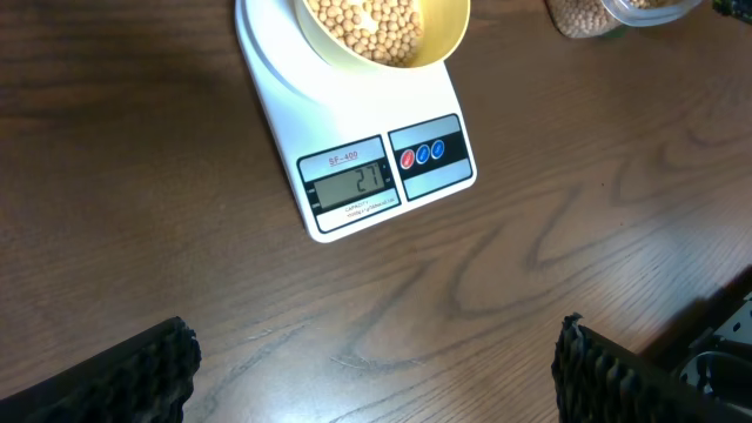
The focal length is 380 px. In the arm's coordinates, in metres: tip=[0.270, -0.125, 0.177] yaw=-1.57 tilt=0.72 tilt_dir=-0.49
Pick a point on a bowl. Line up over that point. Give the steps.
Bowl: pixel (444, 39)
Spot straight below the gripper: (275, 299)
Gap right in the image ≈ 0.094 m
Gap up in the image ≈ 0.176 m
Image right, in the arm's axes = (cos(yaw), sin(yaw)) = (cos(-1.57), sin(-1.57)) = (0.001, -1.000)
Image up, in the arm's axes = (-sin(yaw), cos(yaw)) = (1.000, 0.001)
Move = gap right × image right + gap up × image up = 0.094 × (0.001, -1.000) + 0.176 × (1.000, 0.001) = (0.176, -0.094) m
New position = tip + move = (0.270, -0.125) + (0.176, -0.094) = (0.446, -0.219) m
Distance to move = √(0.176² + (-0.094)²) = 0.200 m
Lined up already (within 0.02 m)? 0.200 ≥ 0.02, so no
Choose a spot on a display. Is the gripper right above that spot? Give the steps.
Display: pixel (348, 186)
Spot straight below the gripper: (275, 299)
Gap right in the image ≈ 0.045 m
Gap up in the image ≈ 0.080 m
Image right, in the arm's axes = (cos(yaw), sin(yaw)) = (cos(-1.57), sin(-1.57)) = (0.001, -1.000)
Image up, in the arm's axes = (-sin(yaw), cos(yaw)) = (1.000, 0.001)
Move = gap right × image right + gap up × image up = 0.045 × (0.001, -1.000) + 0.080 × (1.000, 0.001) = (0.080, -0.045) m
New position = tip + move = (0.270, -0.125) + (0.080, -0.045) = (0.350, -0.170) m
Distance to move = √(0.080² + (-0.045)²) = 0.092 m
Lined up (within 0.02 m)? 0.092 ≥ 0.02, so no
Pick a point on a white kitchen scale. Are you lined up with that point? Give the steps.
White kitchen scale: pixel (369, 131)
Spot straight below the gripper: (275, 299)
Gap right in the image ≈ 0.058 m
Gap up in the image ≈ 0.122 m
Image right, in the arm's axes = (cos(yaw), sin(yaw)) = (cos(-1.57), sin(-1.57)) = (0.001, -1.000)
Image up, in the arm's axes = (-sin(yaw), cos(yaw)) = (1.000, 0.001)
Move = gap right × image right + gap up × image up = 0.058 × (0.001, -1.000) + 0.122 × (1.000, 0.001) = (0.122, -0.058) m
New position = tip + move = (0.270, -0.125) + (0.122, -0.058) = (0.392, -0.183) m
Distance to move = √(0.122² + (-0.058)²) = 0.135 m
Lined up (within 0.02 m)? 0.135 ≥ 0.02, so no
